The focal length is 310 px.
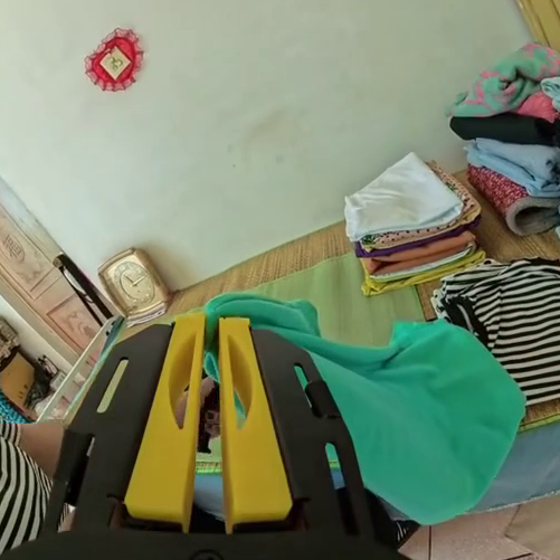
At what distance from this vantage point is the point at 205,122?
4.070 feet

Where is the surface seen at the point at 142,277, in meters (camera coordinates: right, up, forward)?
(-0.754, 0.026, 1.618)

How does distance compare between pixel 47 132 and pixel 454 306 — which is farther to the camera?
pixel 47 132

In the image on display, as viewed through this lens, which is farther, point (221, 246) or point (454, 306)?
point (221, 246)

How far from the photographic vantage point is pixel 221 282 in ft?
5.232

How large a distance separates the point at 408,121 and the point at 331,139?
32.2 centimetres

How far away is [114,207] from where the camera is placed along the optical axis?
4.854 feet

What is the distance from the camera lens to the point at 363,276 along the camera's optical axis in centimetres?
101.2

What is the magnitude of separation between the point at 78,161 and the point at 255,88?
95.8cm

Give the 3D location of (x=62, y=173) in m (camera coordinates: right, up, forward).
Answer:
(-1.133, 0.623, 1.380)

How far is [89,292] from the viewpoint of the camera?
178.3cm

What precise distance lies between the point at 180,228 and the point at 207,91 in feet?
2.217

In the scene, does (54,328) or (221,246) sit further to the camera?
(54,328)

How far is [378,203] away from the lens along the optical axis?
3.011 feet

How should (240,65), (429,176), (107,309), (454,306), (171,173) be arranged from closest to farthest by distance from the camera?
(454,306), (429,176), (240,65), (171,173), (107,309)

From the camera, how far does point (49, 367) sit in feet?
7.938

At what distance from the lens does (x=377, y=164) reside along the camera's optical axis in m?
1.269

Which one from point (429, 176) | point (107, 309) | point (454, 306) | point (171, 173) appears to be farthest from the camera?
point (107, 309)

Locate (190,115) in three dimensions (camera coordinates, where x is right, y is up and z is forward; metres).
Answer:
(-0.349, 0.718, 1.227)

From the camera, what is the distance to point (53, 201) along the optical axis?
1.474m

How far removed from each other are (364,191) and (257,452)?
108.4cm

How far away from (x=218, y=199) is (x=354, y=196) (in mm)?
656

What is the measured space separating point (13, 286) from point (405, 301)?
2.813 metres
